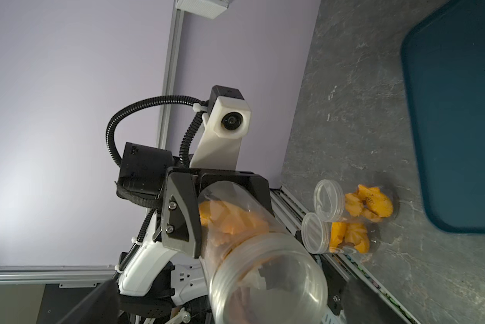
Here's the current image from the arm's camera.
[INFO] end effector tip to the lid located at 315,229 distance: 39 cm
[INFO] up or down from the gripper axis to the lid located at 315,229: down
